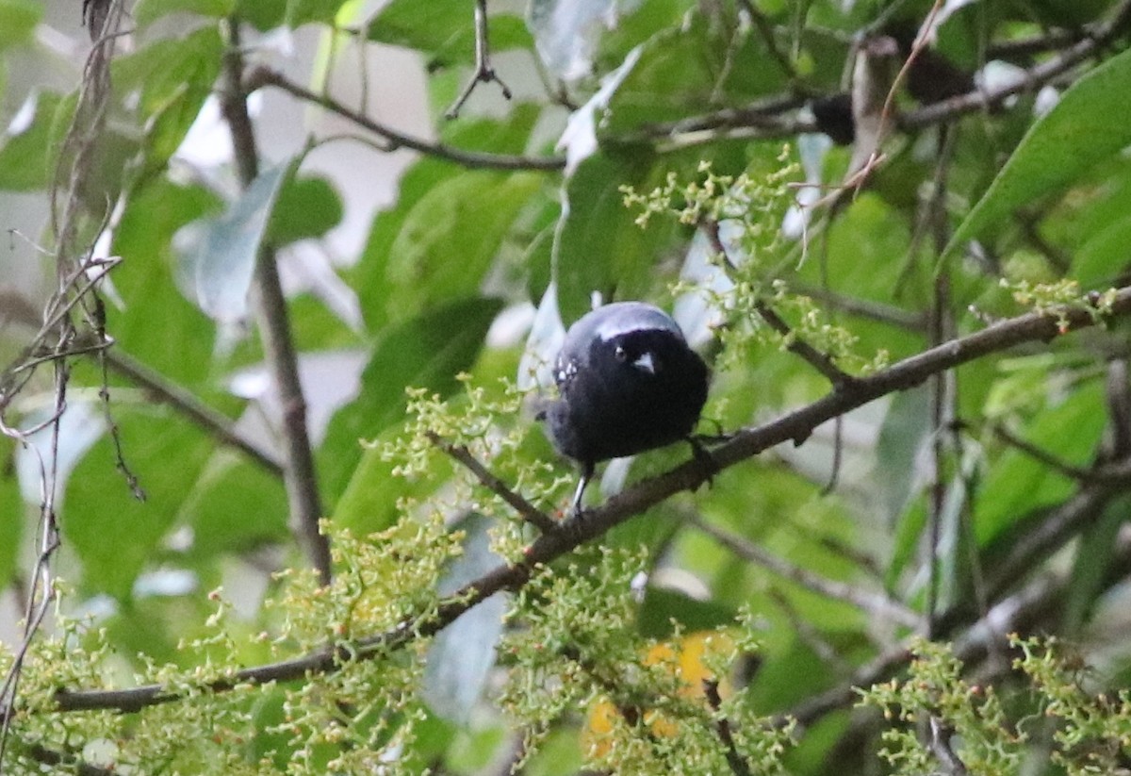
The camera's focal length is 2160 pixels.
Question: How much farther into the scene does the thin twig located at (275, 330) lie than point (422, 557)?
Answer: 24.6 cm behind.

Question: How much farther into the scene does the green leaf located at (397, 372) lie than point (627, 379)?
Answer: 15.9 cm behind.

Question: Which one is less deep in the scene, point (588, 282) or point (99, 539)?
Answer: Point (588, 282) sits closer.

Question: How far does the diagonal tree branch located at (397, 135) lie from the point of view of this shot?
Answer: Somewhere near 76.9 cm.

